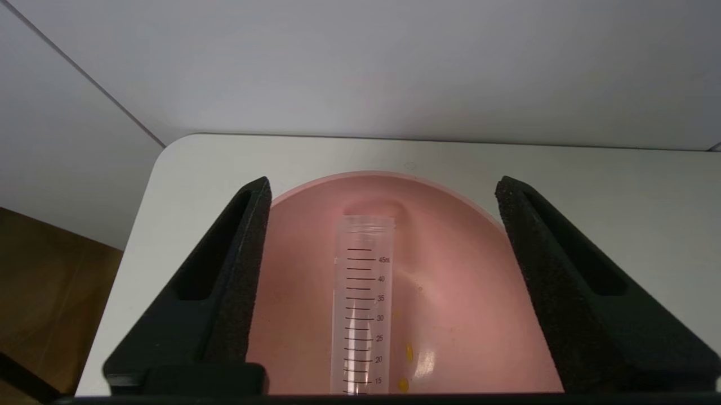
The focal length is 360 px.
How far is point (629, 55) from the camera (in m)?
0.175
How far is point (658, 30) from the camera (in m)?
0.161
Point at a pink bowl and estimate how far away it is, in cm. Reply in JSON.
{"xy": [450, 270], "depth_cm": 19.3}
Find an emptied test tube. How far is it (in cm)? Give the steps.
Location: (361, 314)
Edge pixels: (333, 304), (390, 306)
Size in pixels = √((390 − 333)² + (306 − 304)²) = 57 px
Physical size ≈ 2.9 cm
Distance = focal length × physical size ÷ size in pixels = 360 × 2.9 ÷ 57 = 18.3 cm
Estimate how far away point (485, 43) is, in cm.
17.7
